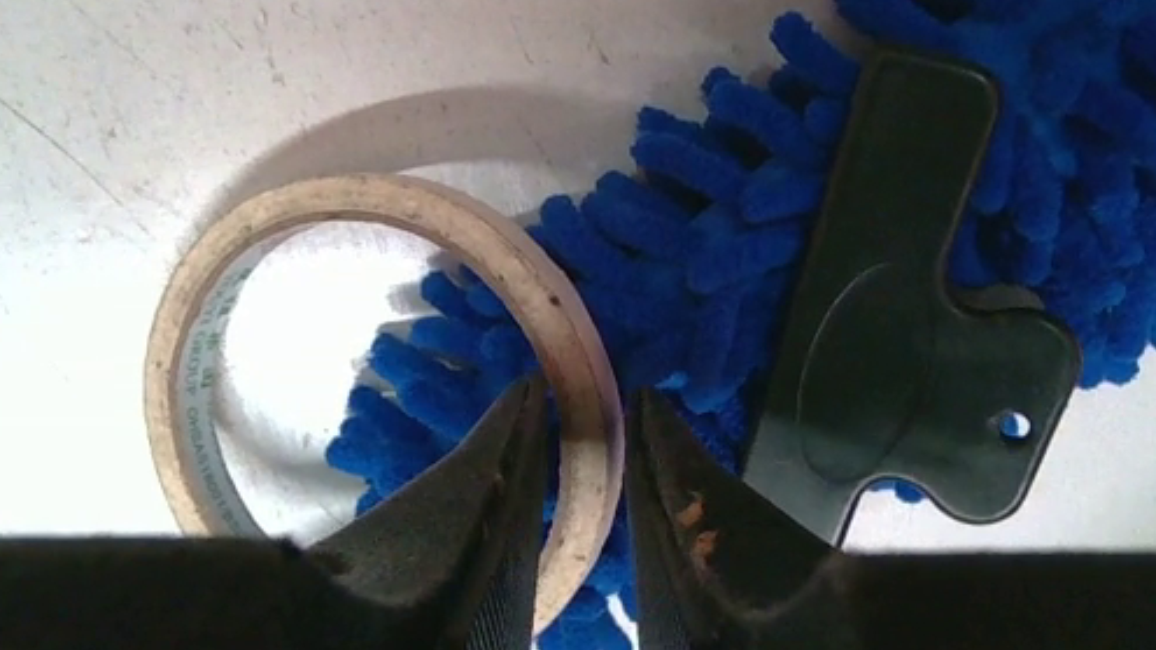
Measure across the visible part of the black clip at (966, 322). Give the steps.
Actual span ≈ 4.3 cm
Endpoints: (802, 272), (1081, 358)
Span in the image = √((1081 - 802)² + (358 - 272)²) = 292 px
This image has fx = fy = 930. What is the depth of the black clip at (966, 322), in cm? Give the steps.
Depth = focal length · actual span / span in the image = 930 · 4.3 / 292 = 13.7 cm
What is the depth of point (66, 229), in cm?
17.3
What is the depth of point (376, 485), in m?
0.171
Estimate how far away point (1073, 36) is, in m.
0.140
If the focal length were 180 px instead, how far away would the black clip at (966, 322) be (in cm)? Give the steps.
Depth = focal length · actual span / span in the image = 180 · 4.3 / 292 = 2.7 cm
